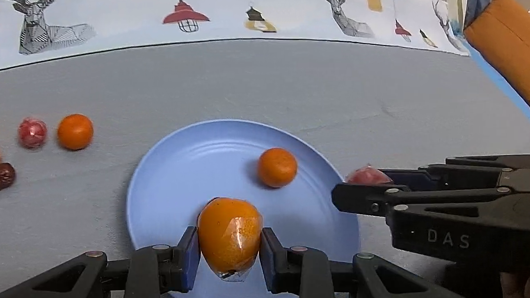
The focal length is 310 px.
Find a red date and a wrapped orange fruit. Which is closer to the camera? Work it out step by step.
Red date: pixel (0, 176), depth ≈ 21.9 cm
Wrapped orange fruit: pixel (230, 237), depth ≈ 13.6 cm
Compare the depths: 13.6 < 21.9
Closer: wrapped orange fruit
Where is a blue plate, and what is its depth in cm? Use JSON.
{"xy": [174, 182], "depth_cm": 26.9}
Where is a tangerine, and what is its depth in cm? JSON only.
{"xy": [75, 131], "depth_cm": 26.6}
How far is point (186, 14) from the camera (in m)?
0.472
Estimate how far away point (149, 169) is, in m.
0.256
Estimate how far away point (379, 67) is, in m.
0.536
